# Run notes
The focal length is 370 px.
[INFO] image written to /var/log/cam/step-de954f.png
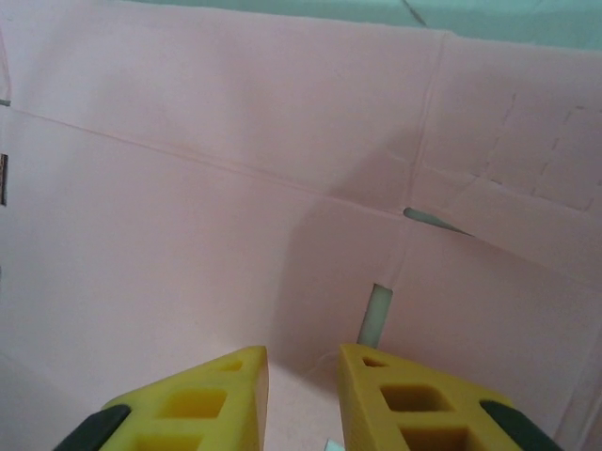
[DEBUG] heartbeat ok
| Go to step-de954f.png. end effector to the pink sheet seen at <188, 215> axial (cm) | 3.3 |
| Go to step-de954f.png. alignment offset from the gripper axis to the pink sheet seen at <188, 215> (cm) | left: 3.4, then up: 2.6 |
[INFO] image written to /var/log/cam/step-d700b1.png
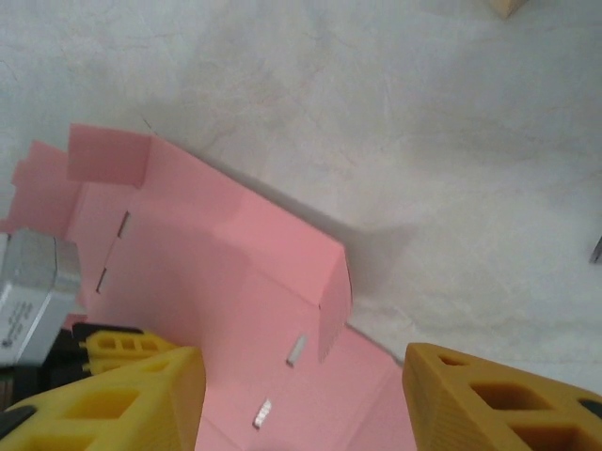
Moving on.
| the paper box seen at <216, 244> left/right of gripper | left |
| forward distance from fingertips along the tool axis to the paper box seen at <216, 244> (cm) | 12.8 |
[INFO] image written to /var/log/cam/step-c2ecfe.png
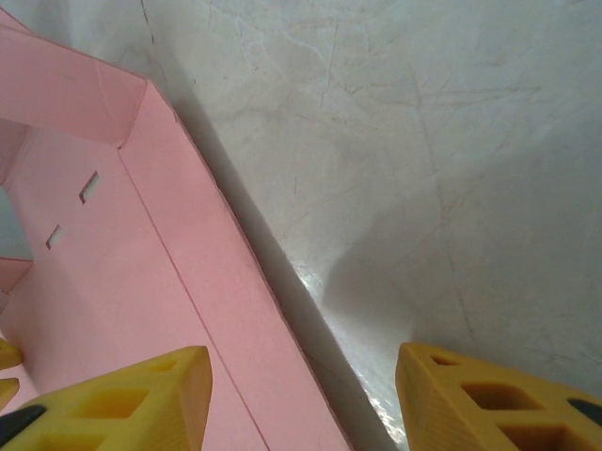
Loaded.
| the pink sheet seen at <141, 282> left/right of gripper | left |
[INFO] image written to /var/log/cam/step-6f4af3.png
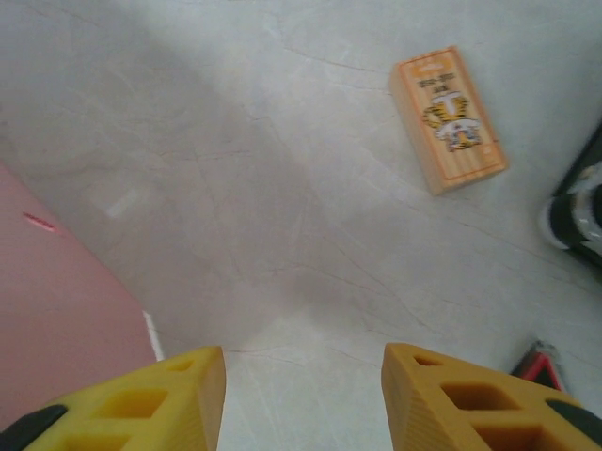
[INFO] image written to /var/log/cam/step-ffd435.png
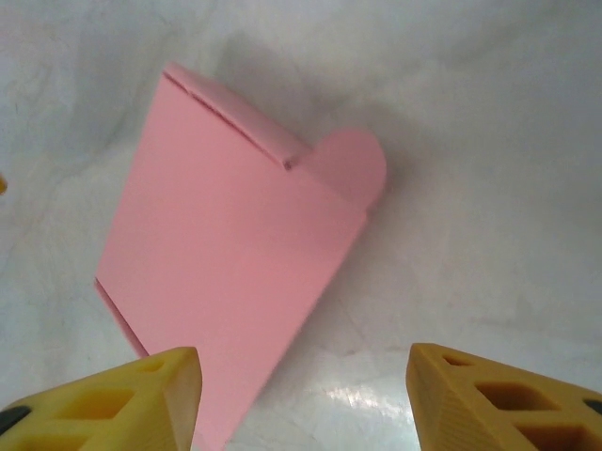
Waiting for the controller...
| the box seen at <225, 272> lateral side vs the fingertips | left |
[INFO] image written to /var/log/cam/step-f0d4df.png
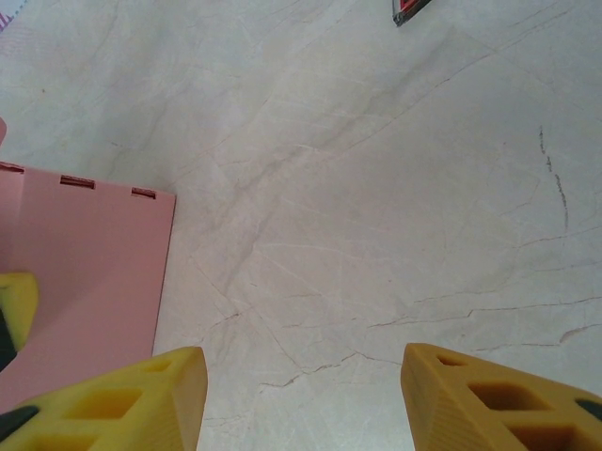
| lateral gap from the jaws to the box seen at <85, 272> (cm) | left: 12.9 |
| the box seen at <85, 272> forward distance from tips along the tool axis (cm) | 11.7 |
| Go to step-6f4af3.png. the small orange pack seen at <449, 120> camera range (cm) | 15.6 |
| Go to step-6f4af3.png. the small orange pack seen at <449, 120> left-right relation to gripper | right |
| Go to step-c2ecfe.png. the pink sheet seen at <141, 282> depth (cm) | 15.1 |
